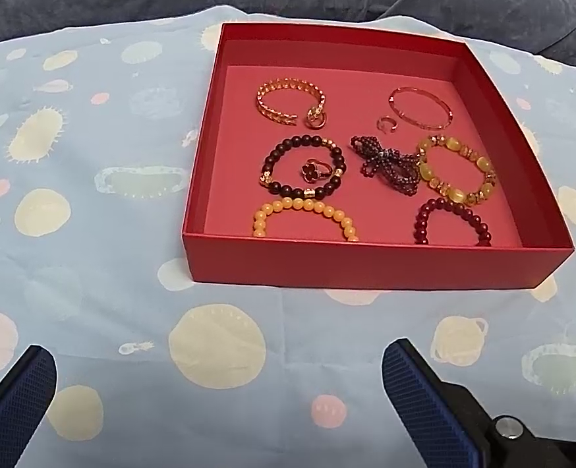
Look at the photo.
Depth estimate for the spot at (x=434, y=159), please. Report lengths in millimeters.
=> Roughly 312 mm.
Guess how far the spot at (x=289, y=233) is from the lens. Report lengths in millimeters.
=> 260 mm, roughly.
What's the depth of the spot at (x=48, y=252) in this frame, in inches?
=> Around 9.4 in.
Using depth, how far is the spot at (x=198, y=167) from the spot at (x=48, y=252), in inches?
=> It comes to 4.7 in.
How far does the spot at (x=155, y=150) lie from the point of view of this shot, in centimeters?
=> Roughly 29.8 cm.
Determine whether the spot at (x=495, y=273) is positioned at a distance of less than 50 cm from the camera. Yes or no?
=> Yes
